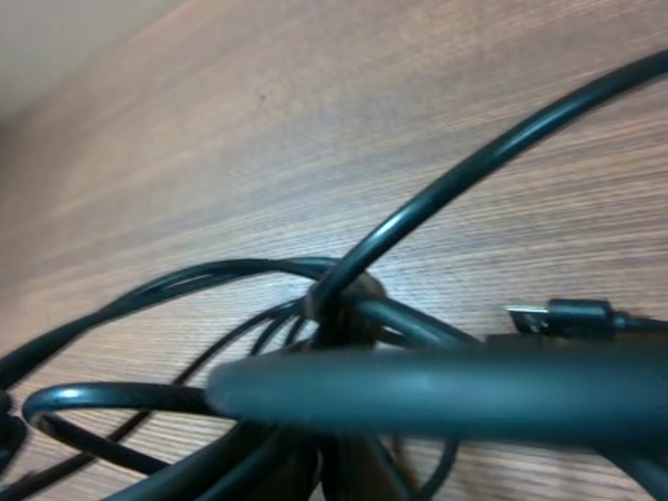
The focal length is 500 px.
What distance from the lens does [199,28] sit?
0.407 meters

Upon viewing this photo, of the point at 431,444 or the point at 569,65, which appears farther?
the point at 569,65

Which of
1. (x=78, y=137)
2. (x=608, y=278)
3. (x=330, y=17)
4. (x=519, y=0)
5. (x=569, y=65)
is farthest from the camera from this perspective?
(x=78, y=137)

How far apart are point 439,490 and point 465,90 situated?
158 millimetres

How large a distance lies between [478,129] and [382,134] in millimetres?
49

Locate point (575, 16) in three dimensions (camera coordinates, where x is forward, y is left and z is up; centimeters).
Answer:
(19.8, -9.5, 9.2)

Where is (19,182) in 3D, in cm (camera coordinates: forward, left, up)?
(55.0, 35.2, 7.6)

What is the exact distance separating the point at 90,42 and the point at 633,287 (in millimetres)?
554

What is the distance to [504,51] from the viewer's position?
21.2 centimetres

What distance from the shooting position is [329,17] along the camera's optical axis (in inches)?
11.78

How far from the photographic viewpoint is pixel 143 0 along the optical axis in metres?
0.457

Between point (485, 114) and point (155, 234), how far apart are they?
222 millimetres

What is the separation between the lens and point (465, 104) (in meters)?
0.214

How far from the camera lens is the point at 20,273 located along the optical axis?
1.468ft

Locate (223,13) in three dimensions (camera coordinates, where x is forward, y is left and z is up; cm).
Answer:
(38.9, 8.7, 18.6)

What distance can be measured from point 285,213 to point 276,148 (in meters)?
0.047

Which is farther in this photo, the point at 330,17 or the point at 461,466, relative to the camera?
the point at 330,17

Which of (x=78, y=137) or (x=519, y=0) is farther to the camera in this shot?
(x=78, y=137)

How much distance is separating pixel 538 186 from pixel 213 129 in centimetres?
22.5

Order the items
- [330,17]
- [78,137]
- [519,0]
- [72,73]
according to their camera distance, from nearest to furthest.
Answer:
[519,0] < [330,17] < [78,137] < [72,73]

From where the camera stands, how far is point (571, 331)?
0.506 ft

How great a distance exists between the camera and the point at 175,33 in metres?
0.434

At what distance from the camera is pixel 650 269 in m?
0.151
